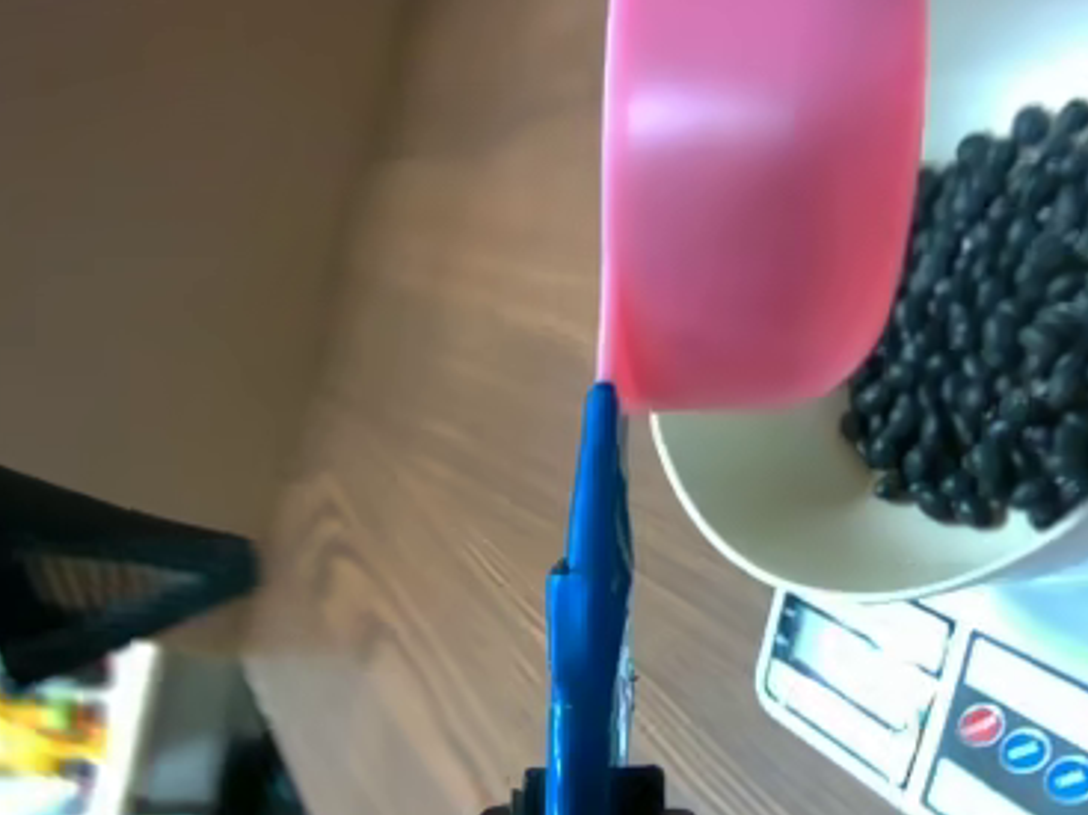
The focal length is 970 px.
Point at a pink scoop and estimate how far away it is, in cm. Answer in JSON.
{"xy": [766, 60], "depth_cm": 11.0}
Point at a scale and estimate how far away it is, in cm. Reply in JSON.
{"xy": [1056, 709], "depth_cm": 24.4}
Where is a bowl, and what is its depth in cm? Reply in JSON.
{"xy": [1042, 34], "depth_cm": 23.8}
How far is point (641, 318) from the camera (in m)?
0.122
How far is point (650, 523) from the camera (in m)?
0.434
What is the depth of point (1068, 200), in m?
0.233
